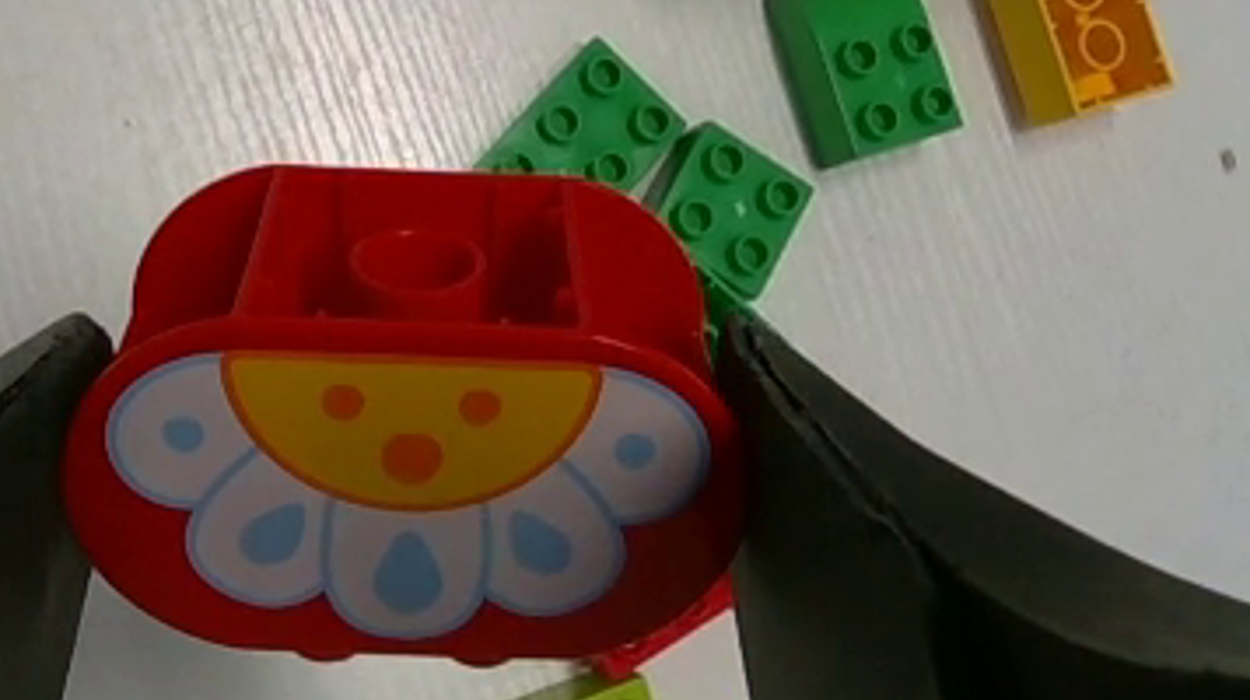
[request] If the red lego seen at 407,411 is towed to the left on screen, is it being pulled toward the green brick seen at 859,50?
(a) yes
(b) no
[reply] b
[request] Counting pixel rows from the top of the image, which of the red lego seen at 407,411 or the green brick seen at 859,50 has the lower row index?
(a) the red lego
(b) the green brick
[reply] b
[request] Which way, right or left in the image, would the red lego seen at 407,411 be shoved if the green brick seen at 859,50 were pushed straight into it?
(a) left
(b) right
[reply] a
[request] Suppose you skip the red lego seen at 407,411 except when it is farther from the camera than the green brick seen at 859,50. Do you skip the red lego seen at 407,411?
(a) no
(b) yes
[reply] b
